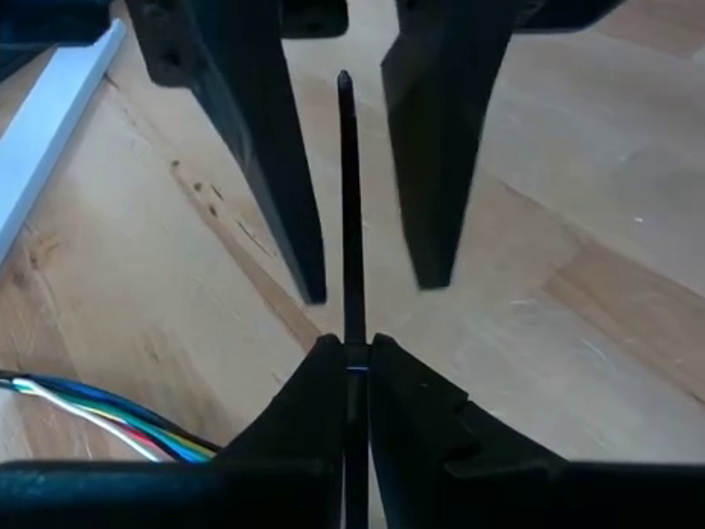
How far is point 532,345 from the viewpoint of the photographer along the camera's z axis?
160 mm

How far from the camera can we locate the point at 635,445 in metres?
0.139

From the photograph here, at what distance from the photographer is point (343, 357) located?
91 millimetres

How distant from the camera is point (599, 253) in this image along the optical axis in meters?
0.171

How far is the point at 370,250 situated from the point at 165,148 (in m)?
0.141

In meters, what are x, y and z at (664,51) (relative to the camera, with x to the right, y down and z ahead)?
(0.125, -0.086, 0.212)

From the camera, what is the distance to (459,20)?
10.6cm

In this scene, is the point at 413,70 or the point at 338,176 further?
the point at 338,176

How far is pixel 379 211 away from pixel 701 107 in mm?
122

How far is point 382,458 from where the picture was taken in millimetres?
83

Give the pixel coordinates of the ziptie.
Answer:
[346,209]

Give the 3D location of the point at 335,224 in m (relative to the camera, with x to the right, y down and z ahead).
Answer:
(-0.007, -0.016, 0.204)

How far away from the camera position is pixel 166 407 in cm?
17.7

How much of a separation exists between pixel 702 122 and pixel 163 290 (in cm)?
21.7

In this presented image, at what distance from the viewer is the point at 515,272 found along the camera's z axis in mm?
175

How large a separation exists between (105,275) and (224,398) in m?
0.095

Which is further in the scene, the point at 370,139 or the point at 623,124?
the point at 370,139
